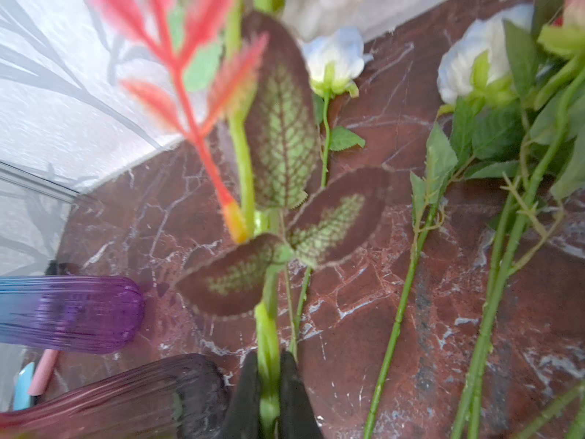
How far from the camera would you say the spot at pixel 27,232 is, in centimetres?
58.4
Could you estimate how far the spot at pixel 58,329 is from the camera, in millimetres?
279
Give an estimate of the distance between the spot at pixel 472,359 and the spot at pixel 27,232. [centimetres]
92.3
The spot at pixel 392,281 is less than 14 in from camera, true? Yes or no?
yes
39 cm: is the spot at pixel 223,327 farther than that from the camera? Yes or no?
no
